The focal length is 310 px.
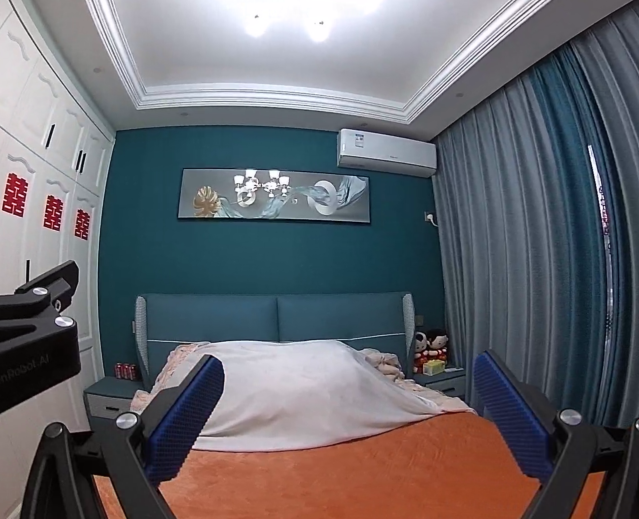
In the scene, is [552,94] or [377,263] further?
[377,263]

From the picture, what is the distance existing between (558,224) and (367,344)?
145.8cm

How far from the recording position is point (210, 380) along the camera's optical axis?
10.4 centimetres

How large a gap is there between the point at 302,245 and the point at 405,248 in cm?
83.4

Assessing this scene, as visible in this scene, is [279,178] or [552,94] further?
[279,178]

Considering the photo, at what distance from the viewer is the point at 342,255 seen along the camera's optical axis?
91.31 inches

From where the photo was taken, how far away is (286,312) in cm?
205.6

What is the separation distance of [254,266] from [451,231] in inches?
61.84

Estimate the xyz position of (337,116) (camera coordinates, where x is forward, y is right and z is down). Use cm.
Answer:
(215.6, 12.0, -108.8)

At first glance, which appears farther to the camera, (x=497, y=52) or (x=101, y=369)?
(x=101, y=369)

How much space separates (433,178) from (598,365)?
2026 mm

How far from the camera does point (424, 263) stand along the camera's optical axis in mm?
2446

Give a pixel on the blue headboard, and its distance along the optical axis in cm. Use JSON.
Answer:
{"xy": [274, 318], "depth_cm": 202.9}

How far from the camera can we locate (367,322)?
6.950 feet

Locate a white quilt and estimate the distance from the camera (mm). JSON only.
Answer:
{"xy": [299, 388], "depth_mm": 1278}

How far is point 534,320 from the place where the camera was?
4.627 feet

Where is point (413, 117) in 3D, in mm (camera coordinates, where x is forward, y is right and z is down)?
(2118, 705, -1106)

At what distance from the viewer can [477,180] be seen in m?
1.956

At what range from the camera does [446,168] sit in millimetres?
2333
